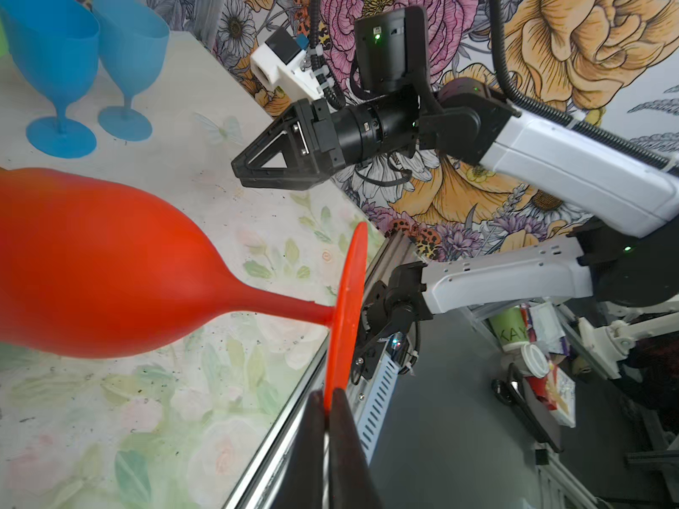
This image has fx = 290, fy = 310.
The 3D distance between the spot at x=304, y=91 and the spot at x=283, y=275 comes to 293 millimeters.
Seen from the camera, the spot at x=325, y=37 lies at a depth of 641 millimeters.
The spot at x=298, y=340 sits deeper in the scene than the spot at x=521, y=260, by 74 millimeters.
